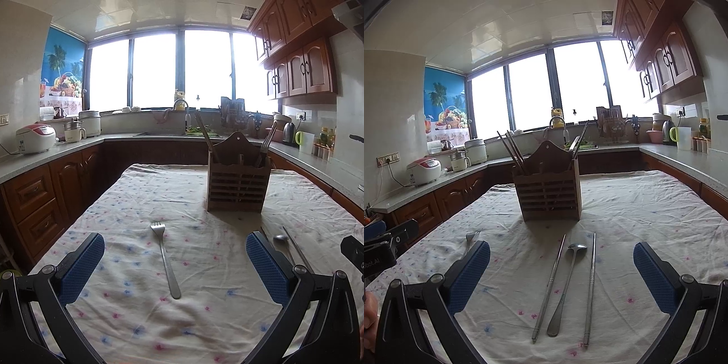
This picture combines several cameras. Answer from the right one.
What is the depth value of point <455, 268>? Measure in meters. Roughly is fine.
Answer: 0.07 m
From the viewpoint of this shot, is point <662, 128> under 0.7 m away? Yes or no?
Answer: No
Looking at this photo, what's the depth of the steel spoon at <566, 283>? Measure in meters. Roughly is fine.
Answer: 0.21 m
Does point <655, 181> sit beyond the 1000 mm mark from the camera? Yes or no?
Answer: No
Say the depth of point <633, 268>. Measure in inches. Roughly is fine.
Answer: 8 in
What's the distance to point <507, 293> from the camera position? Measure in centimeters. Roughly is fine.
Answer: 20 cm
